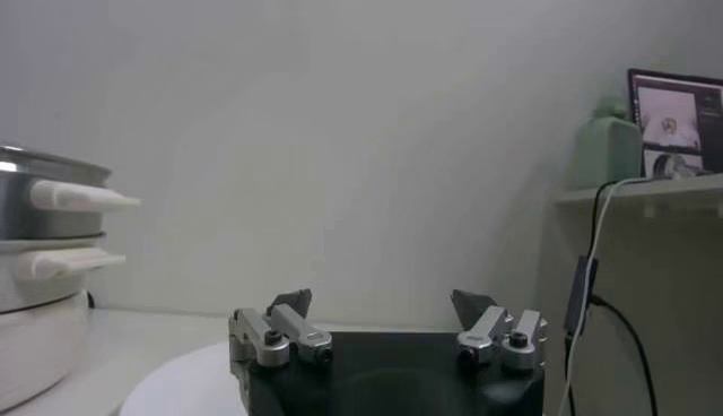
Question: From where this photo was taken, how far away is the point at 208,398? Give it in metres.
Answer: ~0.355 metres

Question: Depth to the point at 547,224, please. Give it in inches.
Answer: ~29.4 inches

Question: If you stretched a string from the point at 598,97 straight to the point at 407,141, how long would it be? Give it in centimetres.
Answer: ~42.2 centimetres

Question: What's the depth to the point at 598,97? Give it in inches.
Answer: ~30.1 inches

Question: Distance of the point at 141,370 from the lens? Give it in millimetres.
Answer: ~423 millimetres

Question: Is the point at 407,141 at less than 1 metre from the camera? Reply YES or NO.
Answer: YES

